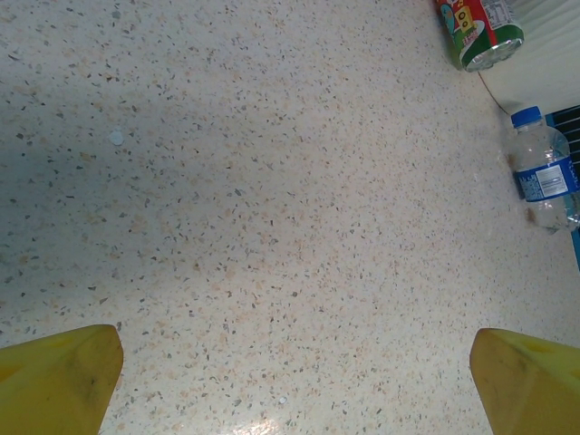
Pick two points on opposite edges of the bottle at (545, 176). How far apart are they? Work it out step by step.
True size ≈ 15.4 cm
Endpoints: (525, 108), (561, 228)
Size in pixels = sqrt((561 - 525)^2 + (228 - 108)^2) = 125 px
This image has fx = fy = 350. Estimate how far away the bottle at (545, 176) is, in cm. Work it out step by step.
Distance from the camera = focal length * true size / size in pixels = 350 * 15.4 / 125 = 43.1 cm
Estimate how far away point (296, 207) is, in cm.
24.0
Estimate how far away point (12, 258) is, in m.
0.147
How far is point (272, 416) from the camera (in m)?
0.202
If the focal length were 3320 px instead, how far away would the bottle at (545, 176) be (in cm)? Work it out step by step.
Distance from the camera = focal length * true size / size in pixels = 3320 * 15.4 / 125 = 409.0 cm
